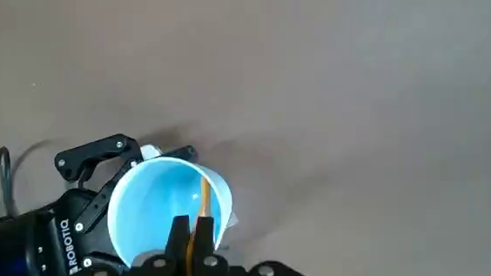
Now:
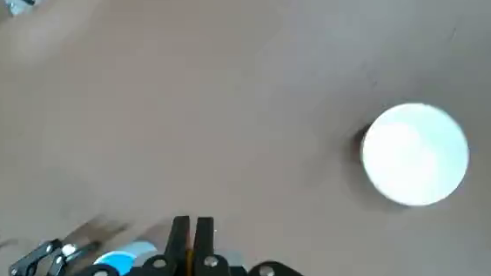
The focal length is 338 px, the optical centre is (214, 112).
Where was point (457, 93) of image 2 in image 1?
out of view
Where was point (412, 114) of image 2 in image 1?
out of view
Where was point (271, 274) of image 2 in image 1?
on the gripper
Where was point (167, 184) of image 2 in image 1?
[252, 82]
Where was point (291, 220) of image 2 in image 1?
[470, 153]
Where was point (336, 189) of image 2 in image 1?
out of view
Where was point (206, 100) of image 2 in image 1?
out of view
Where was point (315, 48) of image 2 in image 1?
out of view
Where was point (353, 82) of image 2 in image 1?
out of view
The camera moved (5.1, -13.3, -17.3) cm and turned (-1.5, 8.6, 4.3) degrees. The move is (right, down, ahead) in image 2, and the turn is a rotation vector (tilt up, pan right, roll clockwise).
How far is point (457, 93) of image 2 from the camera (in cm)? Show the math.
Match in image 1: out of view, so can't triangulate
Depth by eye: about 44.5 cm
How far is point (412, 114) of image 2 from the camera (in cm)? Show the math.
Match in image 1: out of view, so can't triangulate
Depth by eye: about 41.4 cm
